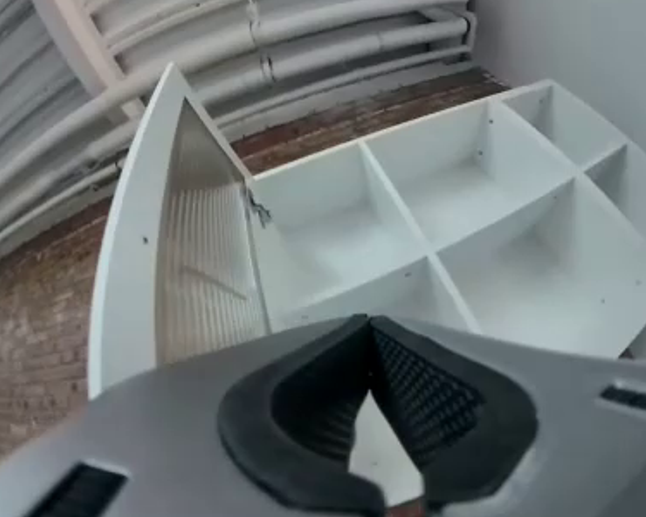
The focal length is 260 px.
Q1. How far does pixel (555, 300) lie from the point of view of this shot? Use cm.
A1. About 51.9 centimeters.

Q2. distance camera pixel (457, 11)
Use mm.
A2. It's about 794 millimeters away.

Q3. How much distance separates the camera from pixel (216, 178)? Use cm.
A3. Maybe 39.5 centimeters.

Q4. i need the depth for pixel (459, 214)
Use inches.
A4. 26.7 inches, roughly.

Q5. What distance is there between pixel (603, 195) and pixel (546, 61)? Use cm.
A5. Straight line: 89.1 centimeters.

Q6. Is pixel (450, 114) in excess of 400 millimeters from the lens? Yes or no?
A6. Yes

